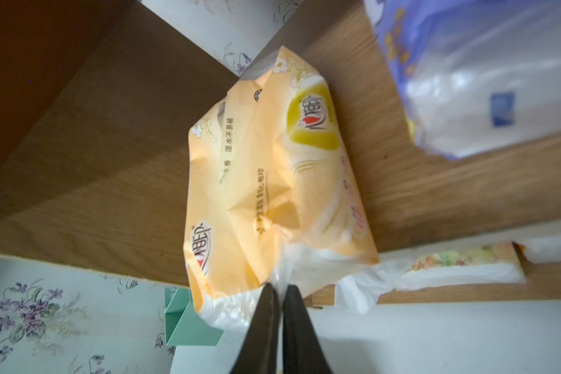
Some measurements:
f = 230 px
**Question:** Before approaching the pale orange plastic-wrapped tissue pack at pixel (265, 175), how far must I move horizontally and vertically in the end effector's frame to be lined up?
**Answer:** 0.5 cm to the left / 3.8 cm up

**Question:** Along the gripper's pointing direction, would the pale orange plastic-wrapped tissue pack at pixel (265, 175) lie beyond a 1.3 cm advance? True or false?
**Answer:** true

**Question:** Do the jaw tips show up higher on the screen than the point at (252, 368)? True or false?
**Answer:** true

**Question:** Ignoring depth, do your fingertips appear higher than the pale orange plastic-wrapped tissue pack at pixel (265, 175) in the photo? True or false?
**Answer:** false

